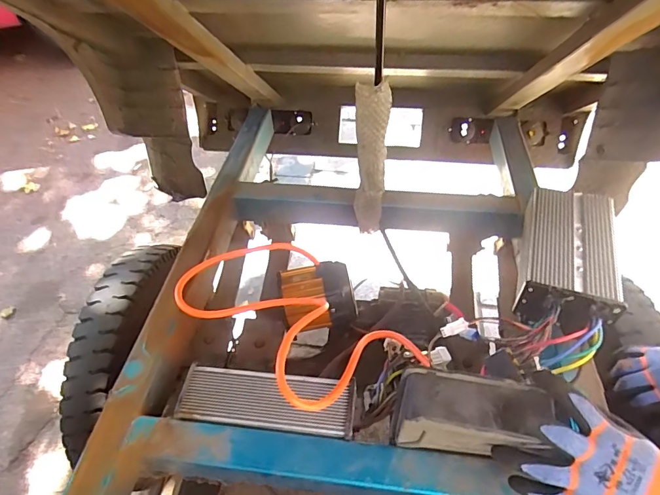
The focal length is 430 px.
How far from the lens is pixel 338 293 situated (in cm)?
82.0

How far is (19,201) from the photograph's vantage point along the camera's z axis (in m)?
1.639

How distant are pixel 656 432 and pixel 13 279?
166.1 cm

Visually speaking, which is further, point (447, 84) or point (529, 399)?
point (447, 84)

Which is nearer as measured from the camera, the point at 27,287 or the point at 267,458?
the point at 267,458

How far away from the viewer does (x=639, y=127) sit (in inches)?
28.64

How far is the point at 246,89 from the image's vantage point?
0.936 m

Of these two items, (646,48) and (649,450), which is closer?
(649,450)

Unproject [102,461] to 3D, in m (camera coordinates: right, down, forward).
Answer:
(-0.279, 0.262, 0.522)

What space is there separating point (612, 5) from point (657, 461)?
509 millimetres

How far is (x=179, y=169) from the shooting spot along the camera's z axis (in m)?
0.903

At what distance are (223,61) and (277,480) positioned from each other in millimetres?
684

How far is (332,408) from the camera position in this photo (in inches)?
21.54

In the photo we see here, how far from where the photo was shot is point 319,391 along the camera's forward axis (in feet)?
1.800

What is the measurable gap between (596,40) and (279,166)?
1.340 meters

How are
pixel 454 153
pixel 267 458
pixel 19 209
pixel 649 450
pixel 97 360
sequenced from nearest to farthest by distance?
1. pixel 649 450
2. pixel 267 458
3. pixel 97 360
4. pixel 454 153
5. pixel 19 209

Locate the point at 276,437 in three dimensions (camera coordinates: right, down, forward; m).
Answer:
(-0.066, 0.235, 0.526)

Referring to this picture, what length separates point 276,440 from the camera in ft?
1.715

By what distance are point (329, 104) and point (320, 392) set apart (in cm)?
82.0

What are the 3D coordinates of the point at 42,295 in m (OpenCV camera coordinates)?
(-0.901, 0.151, 1.334)

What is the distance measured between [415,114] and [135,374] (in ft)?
5.671

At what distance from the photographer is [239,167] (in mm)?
900

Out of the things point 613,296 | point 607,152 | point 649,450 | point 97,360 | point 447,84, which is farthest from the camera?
point 447,84
